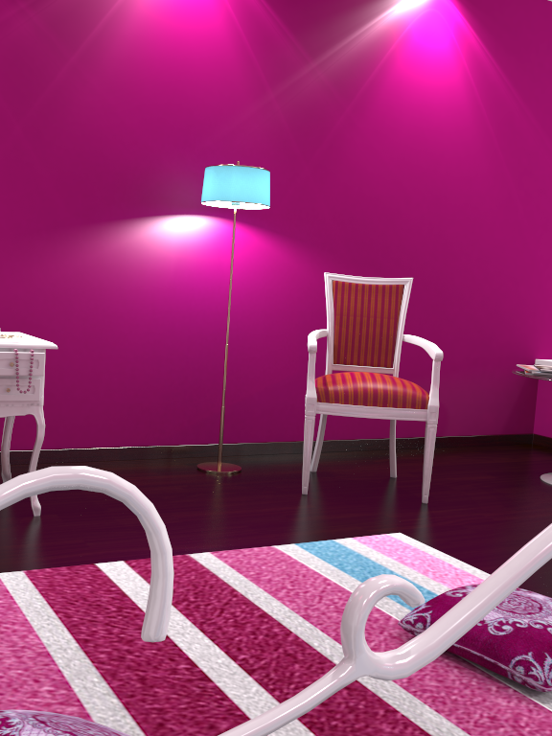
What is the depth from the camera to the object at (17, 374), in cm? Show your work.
Edges: (30, 349), (29, 392)
Actual size across the line of sight ≈ 14.2 cm
Apparent size = sqrt((30 - 29)^2 + (392 - 349)^2) = 43 px
Focal length ≈ 850 px
Depth = focal length * actual size / apparent size = 850 * 14.2 / 43 = 280.7 cm
